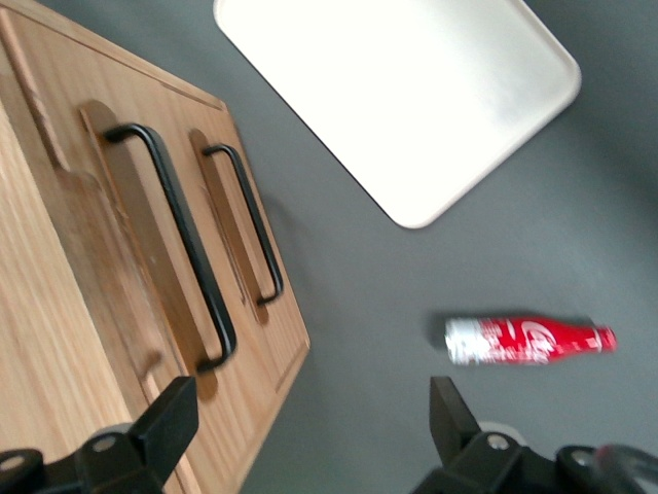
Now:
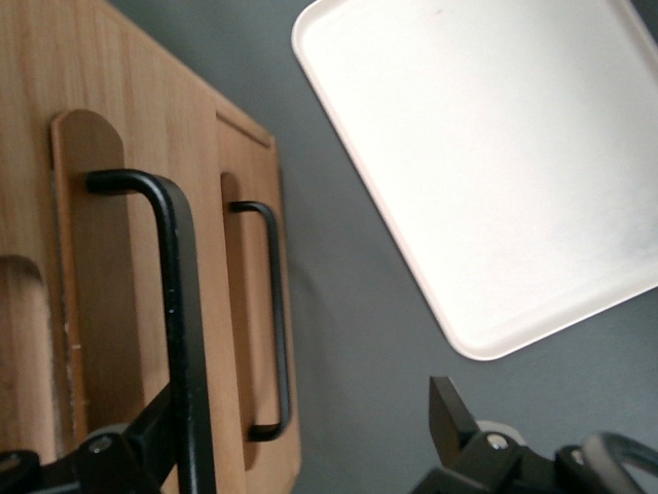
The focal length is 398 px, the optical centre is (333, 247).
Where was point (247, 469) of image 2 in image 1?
[263, 326]
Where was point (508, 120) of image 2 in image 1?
[395, 40]
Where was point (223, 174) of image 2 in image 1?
[192, 130]
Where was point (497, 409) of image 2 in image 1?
[440, 261]
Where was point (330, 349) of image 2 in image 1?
[309, 252]
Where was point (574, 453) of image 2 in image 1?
on the gripper
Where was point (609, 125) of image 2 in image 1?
[469, 24]
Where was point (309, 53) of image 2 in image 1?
[232, 26]
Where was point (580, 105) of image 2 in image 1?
[444, 14]
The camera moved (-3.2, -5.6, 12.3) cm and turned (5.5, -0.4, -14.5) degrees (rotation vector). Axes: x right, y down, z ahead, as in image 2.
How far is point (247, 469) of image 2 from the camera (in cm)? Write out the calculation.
Match in image 1: (263, 326)
Lens distortion: small
Without the rotation = (263, 326) rotated by (-5.5, 0.4, 14.5) degrees = (242, 346)
Shift in y = 346 − 469 = -123 px
Pixels from centre = 346 − 247 = 99 px
Depth = (focal length × move down − pixels from centre × move ahead) / shift = (398 × (-5.6) − 99 × 12.3) / (-123) = (-2228.8 − 1217.7) / (-123) = -3446.5 / (-123) = 28.0 cm
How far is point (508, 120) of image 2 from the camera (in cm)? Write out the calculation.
Match in image 1: (395, 40)
Lens distortion: small
Without the rotation = (395, 40) rotated by (-5.5, 0.4, 14.5) degrees = (438, 107)
Shift in x = 438 − 508 = -70 px
Pixels from centre = 438 − 333 = 105 px
Depth = (focal length × move right − pixels from centre × move ahead) / shift = (398 × (-3.2) − 105 × 12.3) / (-70) = (-1273.6 − 1291.5) / (-70) = -2565.1 / (-70) = 36.6 cm
